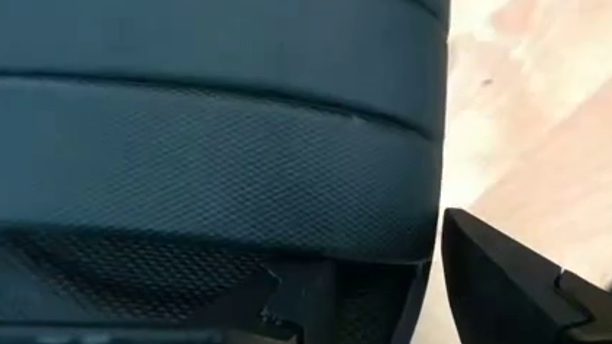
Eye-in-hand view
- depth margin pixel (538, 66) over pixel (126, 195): 86 millimetres
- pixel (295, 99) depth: 85 millimetres
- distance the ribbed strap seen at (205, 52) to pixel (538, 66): 134 millimetres
